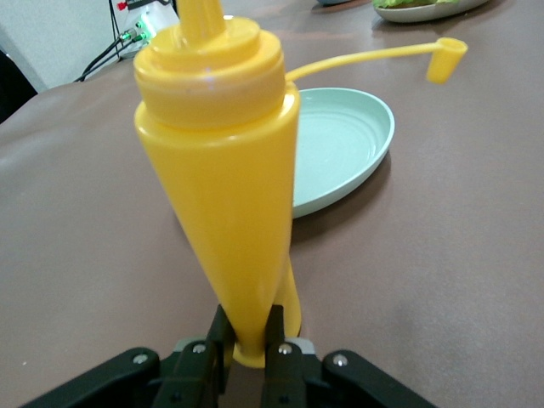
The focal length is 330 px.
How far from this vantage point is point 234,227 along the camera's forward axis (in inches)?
3.01

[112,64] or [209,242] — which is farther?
[112,64]

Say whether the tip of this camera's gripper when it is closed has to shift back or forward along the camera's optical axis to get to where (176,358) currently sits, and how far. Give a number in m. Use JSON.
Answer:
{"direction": "back", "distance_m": 0.046}

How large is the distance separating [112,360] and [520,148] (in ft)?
0.920

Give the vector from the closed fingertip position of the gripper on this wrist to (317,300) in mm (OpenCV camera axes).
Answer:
(36, -5, 26)

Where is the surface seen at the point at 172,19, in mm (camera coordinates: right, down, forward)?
(-315, -577, 1014)

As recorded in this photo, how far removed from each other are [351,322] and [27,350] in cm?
22.2

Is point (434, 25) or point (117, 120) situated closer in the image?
point (434, 25)

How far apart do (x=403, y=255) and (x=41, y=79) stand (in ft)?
4.294

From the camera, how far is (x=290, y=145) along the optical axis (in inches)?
2.79

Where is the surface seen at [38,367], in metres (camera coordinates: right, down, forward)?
(-0.154, 0.106, 0.213)

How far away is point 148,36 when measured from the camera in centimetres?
98.5

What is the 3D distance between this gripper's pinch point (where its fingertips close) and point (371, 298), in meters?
0.067

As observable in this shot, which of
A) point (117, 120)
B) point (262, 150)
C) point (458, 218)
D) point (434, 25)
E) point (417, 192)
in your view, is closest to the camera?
point (262, 150)

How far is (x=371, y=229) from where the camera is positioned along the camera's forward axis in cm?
21.8

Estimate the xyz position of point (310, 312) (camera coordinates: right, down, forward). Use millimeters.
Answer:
(21, 60, 185)

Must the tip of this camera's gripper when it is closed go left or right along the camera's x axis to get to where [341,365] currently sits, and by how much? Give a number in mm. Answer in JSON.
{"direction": "right", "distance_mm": 33}

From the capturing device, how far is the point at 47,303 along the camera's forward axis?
0.258 metres

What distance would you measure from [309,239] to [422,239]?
0.071 m

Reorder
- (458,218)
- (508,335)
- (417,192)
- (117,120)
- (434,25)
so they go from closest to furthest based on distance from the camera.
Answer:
1. (508,335)
2. (458,218)
3. (417,192)
4. (434,25)
5. (117,120)

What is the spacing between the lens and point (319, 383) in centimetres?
10.7

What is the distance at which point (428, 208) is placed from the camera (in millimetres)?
218

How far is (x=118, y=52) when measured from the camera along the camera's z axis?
3.421 feet

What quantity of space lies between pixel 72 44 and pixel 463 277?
55.25 inches

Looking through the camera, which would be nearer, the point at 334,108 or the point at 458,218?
the point at 458,218

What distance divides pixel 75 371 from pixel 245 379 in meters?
0.115

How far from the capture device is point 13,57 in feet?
3.368
